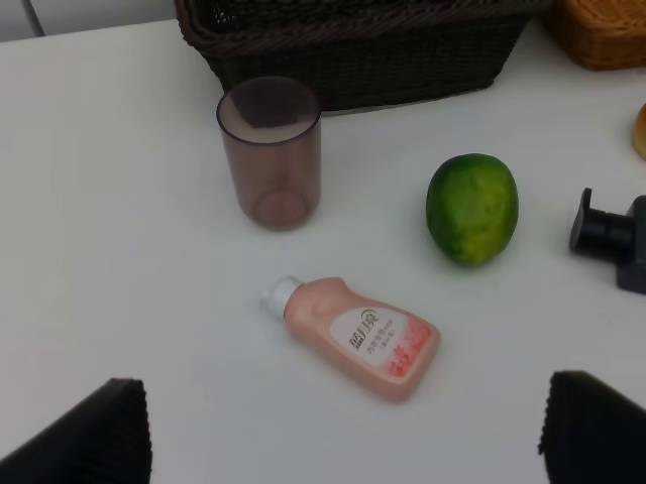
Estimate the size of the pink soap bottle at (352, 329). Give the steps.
Actual size: about 11.2 cm
Endpoints: (273, 286), (425, 370)
Size in pixels = sqrt((425 - 273)^2 + (370 - 286)^2) = 174 px
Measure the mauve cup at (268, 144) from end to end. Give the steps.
Actual size: about 10.9 cm
Endpoints: (268, 77), (268, 228)
Size in pixels = 228 - 77 = 151 px
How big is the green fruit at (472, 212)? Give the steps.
Actual size: about 8.0 cm
Endpoints: (472, 154), (472, 266)
Size in pixels = 266 - 154 = 112 px
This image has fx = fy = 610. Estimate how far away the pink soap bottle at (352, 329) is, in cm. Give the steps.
Depth = focal length * actual size / size in pixels = 610 * 11.2 / 174 = 39.3 cm
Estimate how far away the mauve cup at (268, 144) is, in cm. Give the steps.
Depth = focal length * actual size / size in pixels = 610 * 10.9 / 151 = 44.0 cm
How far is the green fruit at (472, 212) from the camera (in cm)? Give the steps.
Depth = focal length * actual size / size in pixels = 610 * 8.0 / 112 = 43.6 cm
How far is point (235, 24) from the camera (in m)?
0.594
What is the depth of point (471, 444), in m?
0.370
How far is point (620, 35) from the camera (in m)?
0.503
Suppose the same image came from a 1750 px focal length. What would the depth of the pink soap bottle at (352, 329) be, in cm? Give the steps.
Depth = focal length * actual size / size in pixels = 1750 * 11.2 / 174 = 112.6 cm
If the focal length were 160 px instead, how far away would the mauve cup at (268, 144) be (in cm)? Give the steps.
Depth = focal length * actual size / size in pixels = 160 * 10.9 / 151 = 11.5 cm
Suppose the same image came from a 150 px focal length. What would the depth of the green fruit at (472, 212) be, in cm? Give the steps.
Depth = focal length * actual size / size in pixels = 150 * 8.0 / 112 = 10.7 cm
